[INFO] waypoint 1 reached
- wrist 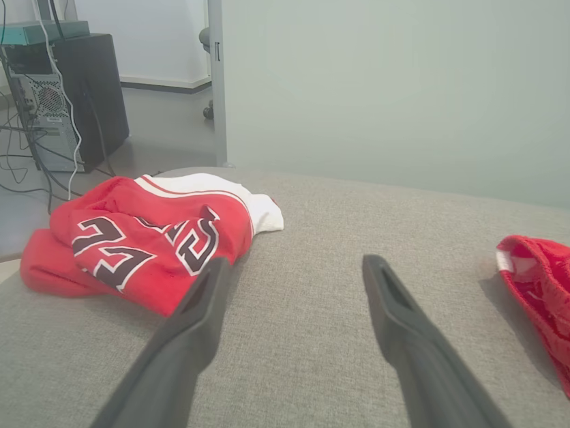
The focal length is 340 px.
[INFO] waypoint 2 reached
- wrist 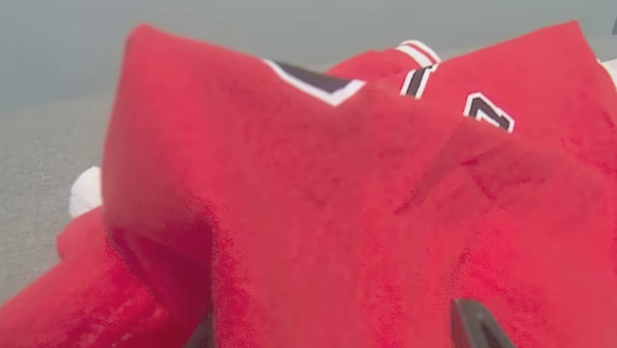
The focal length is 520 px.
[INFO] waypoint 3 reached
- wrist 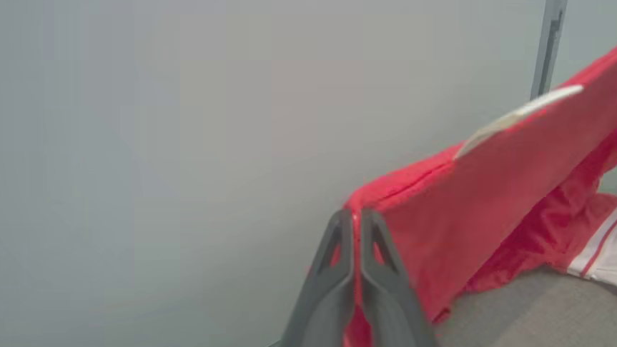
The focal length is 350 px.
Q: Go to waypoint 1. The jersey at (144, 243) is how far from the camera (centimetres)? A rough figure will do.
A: The camera is 24 centimeters from the jersey at (144, 243).
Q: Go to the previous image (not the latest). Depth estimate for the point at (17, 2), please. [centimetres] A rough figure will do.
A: Maybe 55 centimeters.
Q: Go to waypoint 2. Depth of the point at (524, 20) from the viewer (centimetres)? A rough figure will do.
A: I'd say 69 centimeters.
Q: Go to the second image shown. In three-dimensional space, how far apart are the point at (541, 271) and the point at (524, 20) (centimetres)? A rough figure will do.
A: I'd say 62 centimeters.
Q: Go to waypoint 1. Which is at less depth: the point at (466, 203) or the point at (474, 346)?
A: The closer one is the point at (474, 346).
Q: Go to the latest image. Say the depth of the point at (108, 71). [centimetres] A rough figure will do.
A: It's roughly 29 centimeters from the lens.
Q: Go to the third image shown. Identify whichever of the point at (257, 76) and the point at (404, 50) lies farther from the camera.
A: The point at (404, 50) lies farther out.
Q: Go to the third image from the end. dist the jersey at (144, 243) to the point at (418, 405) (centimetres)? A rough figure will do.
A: That's roughly 22 centimeters.
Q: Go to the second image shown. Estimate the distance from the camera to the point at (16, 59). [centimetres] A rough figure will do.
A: Maybe 58 centimeters.
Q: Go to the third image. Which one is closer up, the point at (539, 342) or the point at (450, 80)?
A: I'd say the point at (539, 342).
